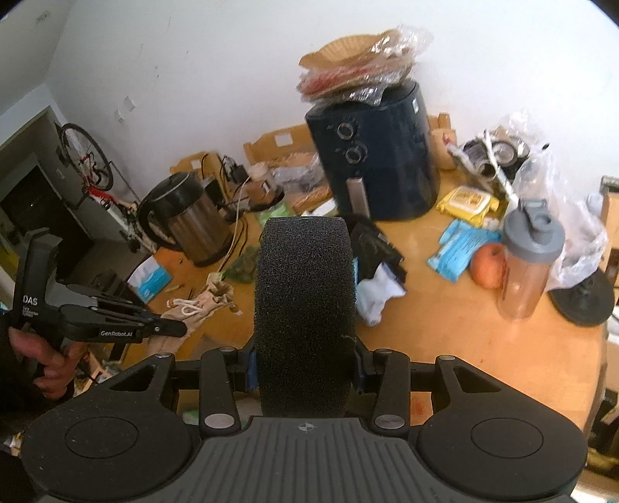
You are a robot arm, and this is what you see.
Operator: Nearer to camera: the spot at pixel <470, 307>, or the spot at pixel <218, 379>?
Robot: the spot at pixel <218, 379>
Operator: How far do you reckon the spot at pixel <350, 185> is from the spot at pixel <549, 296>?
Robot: ~0.442 m
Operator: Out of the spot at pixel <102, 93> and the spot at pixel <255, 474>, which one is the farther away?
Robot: the spot at pixel <102, 93>
